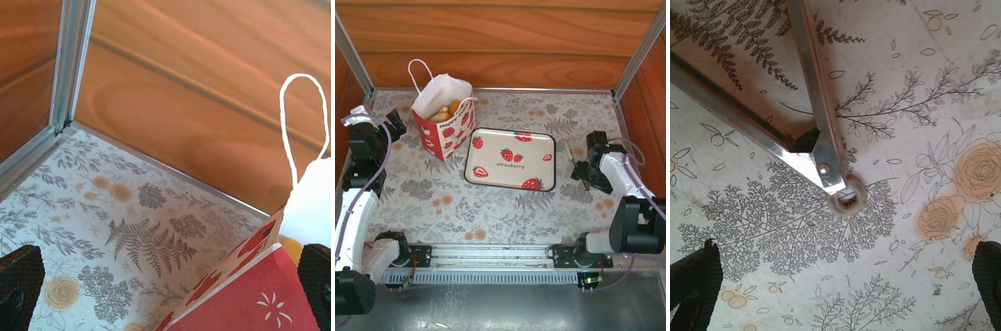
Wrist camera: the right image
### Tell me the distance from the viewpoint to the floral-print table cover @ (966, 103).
roughly 154 mm

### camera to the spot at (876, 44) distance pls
roughly 140 mm

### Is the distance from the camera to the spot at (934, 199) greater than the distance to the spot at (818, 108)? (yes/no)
yes

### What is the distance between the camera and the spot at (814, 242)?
roughly 167 mm

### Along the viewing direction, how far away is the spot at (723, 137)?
roughly 144 mm

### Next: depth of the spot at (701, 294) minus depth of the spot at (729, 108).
roughly -38 mm

